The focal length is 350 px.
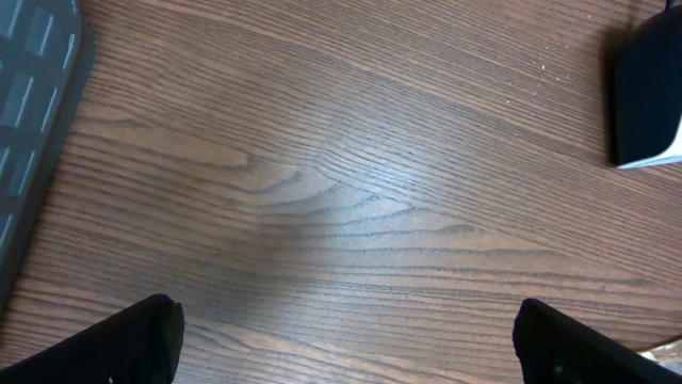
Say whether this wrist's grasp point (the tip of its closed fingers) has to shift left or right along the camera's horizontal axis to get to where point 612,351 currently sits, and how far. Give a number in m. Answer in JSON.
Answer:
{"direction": "right", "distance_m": 0.052}

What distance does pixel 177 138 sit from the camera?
0.243 m

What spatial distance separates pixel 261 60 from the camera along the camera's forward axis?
0.253 m

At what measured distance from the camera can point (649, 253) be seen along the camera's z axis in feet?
1.033

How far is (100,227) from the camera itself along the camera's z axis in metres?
0.236

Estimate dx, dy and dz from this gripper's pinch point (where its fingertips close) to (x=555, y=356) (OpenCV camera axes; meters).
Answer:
(0.050, 0.004, -0.017)

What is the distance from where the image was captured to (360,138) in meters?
0.266

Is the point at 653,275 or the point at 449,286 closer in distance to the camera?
the point at 449,286

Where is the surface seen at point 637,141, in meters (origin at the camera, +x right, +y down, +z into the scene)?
(0.237, -0.042, 0.275)

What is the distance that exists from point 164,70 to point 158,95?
18mm

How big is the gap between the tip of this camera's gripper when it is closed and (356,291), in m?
0.178

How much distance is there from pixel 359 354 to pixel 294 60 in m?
0.230

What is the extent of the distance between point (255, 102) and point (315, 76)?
0.050 m

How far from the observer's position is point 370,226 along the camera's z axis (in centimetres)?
26.9

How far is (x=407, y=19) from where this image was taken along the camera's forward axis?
0.893 feet

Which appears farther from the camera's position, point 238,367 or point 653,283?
point 653,283

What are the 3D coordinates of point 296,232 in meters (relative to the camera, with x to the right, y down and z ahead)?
(-0.034, 0.029, 0.259)

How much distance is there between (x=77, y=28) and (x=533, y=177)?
337mm

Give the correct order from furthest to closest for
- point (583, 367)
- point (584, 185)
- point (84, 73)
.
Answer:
point (584, 185), point (84, 73), point (583, 367)

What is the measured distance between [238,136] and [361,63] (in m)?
0.109

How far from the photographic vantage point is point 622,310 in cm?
31.0

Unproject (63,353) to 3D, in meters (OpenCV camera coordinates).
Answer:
(-0.050, 0.029, 0.062)

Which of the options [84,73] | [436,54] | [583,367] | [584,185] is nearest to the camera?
[583,367]

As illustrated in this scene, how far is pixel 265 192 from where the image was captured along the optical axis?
0.255 meters

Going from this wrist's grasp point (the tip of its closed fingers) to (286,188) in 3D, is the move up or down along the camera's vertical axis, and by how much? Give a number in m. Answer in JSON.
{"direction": "up", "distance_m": 0.037}

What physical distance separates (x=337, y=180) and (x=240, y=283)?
0.104 m

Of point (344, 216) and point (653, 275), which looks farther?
point (653, 275)
